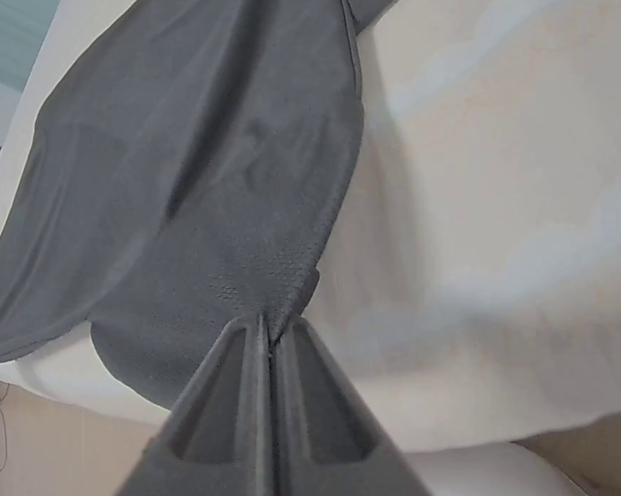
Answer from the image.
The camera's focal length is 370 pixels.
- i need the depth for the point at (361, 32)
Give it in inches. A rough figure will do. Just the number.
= 6
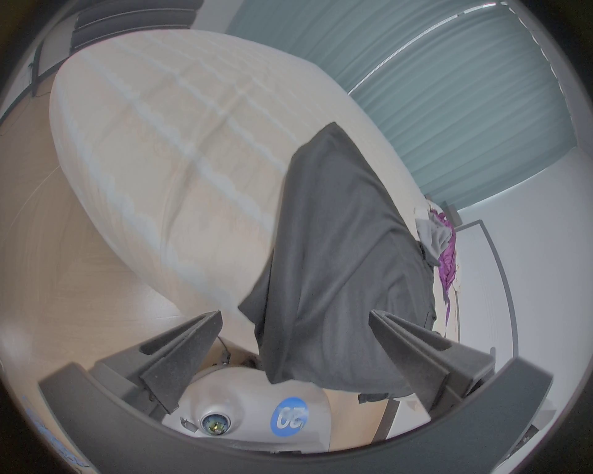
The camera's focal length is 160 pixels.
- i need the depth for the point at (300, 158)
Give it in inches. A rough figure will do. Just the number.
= 8
